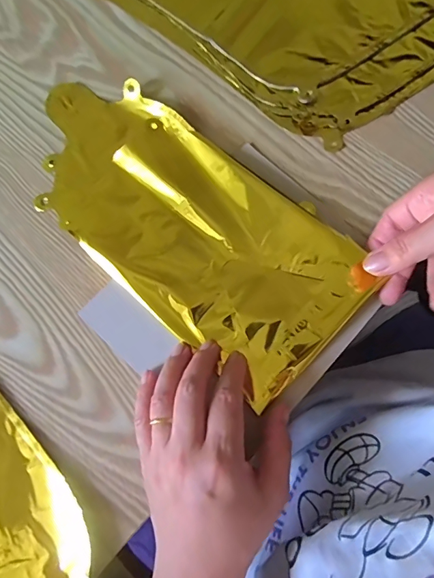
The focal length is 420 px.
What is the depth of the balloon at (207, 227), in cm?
32.7
